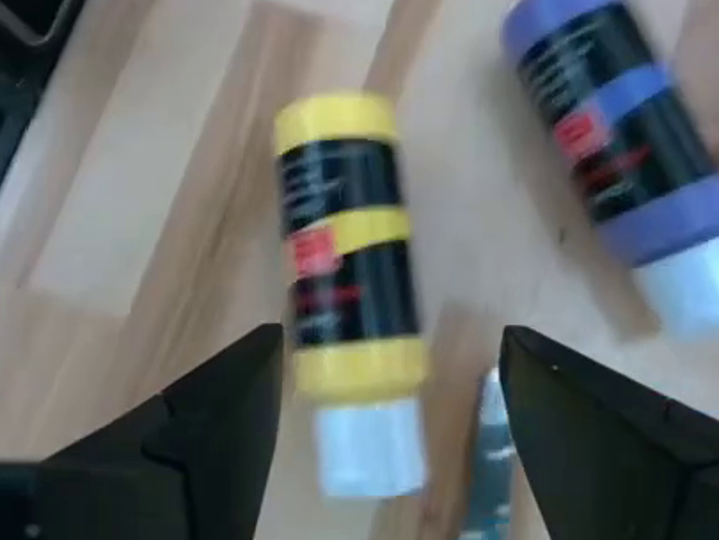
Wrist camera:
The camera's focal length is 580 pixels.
hand lined up w/ the white cap at (368, 434) to within 50mm?
(A) Yes
(B) No
Answer: (A)
distance gripper fingertips→the glossy cylindrical yellow paint bottle at (357, 334)?
(A) 29mm
(B) 14mm
Answer: (A)
What's the distance to the white cap at (368, 434) from the camera position?
(A) 139mm
(B) 293mm
Answer: (A)
